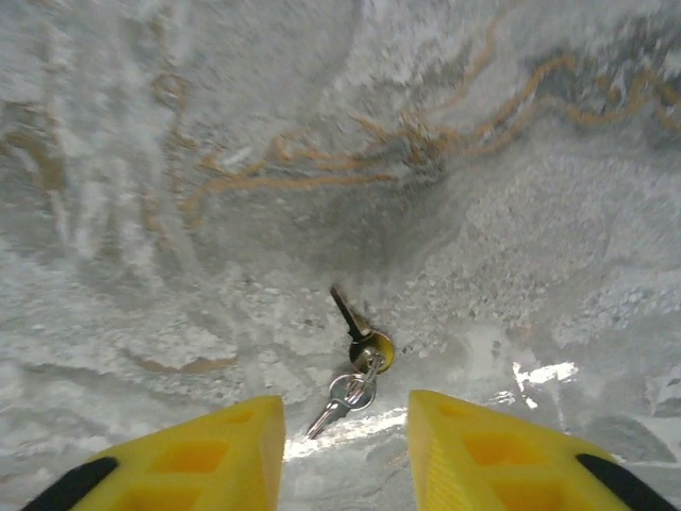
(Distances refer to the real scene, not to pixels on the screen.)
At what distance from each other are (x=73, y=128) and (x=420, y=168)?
107 millimetres

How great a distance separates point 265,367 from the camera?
134mm

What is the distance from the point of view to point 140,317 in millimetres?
137

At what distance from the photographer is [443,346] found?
0.408 feet

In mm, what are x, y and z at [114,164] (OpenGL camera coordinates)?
(-71, 28, -128)

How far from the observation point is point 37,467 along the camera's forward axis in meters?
0.154

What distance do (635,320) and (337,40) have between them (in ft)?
0.373

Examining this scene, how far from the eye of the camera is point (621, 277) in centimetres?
11.4

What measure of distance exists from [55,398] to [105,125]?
98mm

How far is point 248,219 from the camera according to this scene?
0.126m

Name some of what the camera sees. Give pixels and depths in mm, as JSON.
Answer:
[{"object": "key", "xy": [354, 324], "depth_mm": 126}]

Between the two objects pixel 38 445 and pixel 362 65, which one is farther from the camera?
pixel 38 445

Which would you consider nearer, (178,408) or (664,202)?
(664,202)

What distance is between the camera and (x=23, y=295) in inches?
5.57

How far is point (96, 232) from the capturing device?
0.133 meters

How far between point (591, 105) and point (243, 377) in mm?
128

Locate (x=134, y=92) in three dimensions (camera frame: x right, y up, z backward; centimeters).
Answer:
(-6.2, 4.9, -12.3)
